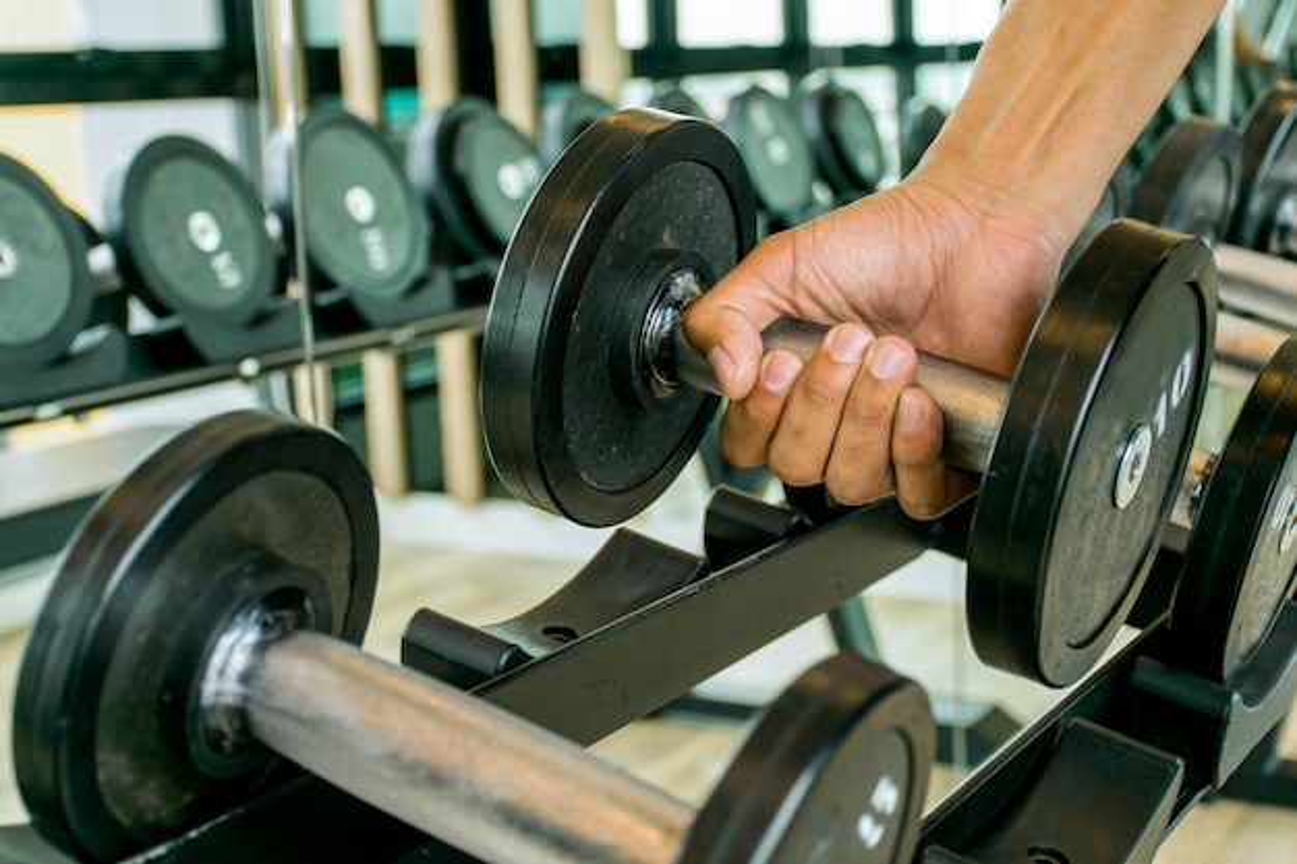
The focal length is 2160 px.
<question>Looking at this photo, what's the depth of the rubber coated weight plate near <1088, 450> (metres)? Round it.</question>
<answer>I'd estimate 0.70 metres.</answer>
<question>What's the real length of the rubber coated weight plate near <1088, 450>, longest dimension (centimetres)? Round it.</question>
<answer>Approximately 15 centimetres.</answer>
